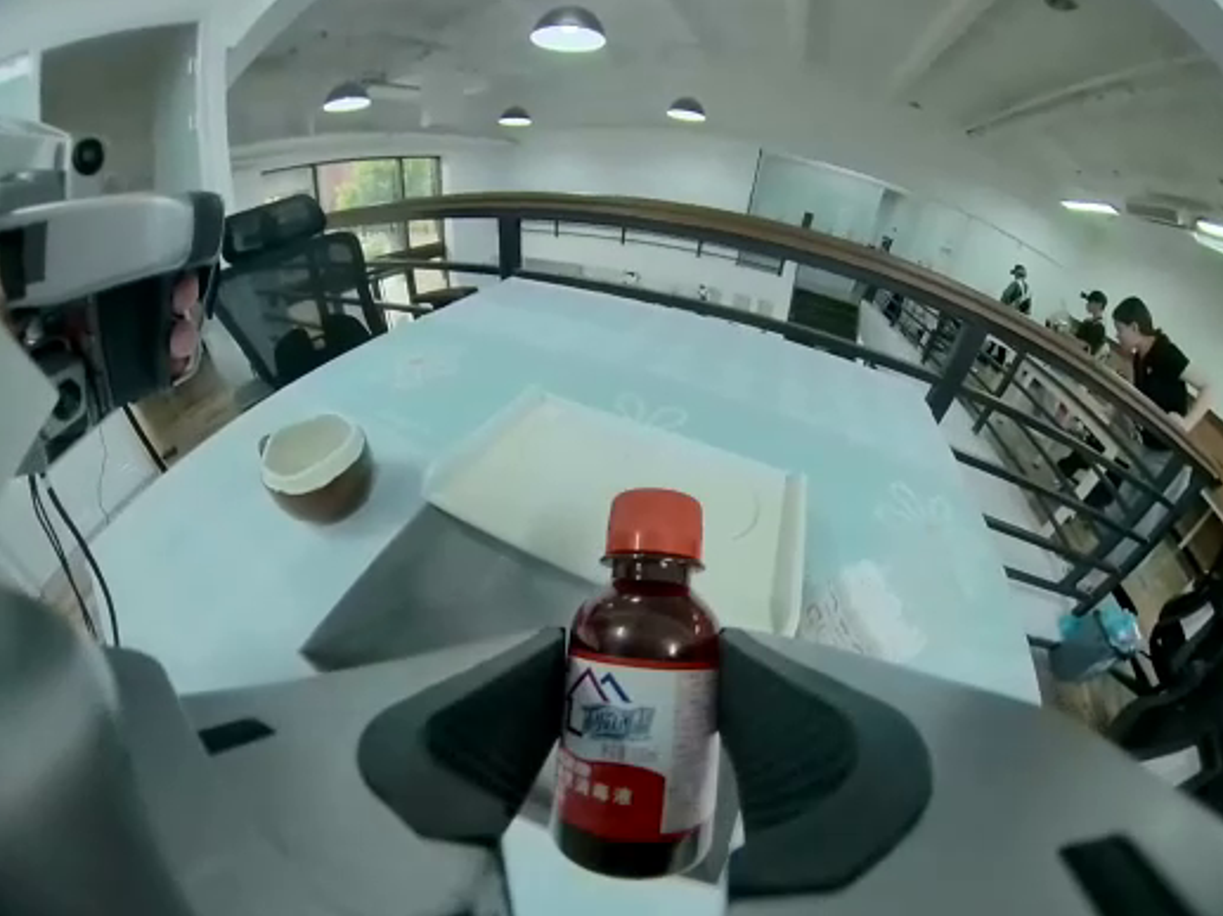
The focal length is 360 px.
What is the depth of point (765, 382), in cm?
56.9
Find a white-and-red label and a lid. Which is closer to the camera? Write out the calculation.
White-and-red label: at (637, 775), depth ≈ 6.9 cm
Lid: at (646, 519), depth ≈ 10.1 cm
Comparison: 6.9 < 10.1
Answer: white-and-red label
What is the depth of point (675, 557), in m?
0.10
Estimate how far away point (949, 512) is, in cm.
37.4
